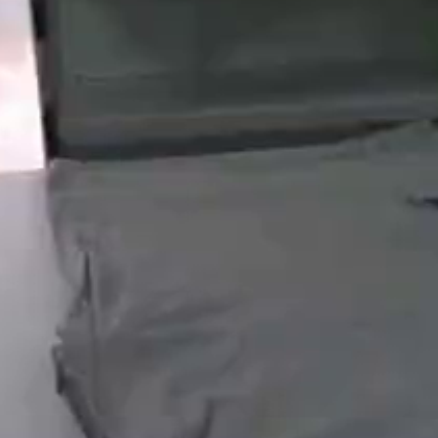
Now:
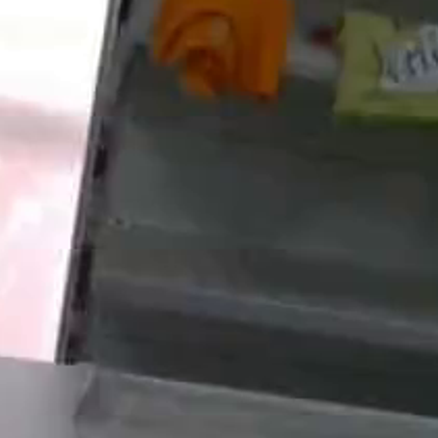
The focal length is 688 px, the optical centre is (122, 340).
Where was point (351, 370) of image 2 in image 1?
hidden
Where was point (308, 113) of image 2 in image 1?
out of view
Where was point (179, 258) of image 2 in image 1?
[136, 97]
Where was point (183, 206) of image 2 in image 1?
[132, 50]
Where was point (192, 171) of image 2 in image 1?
[132, 13]
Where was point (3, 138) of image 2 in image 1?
out of view
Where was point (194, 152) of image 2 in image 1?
out of view
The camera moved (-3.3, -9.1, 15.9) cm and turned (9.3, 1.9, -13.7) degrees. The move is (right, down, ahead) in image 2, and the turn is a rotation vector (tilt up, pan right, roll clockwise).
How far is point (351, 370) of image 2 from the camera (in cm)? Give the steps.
Same point in image 1: hidden, so can't triangulate
Depth ≈ 146.3 cm
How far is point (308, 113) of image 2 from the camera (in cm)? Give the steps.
Same point in image 1: out of view, so can't triangulate
Depth ≈ 132.1 cm
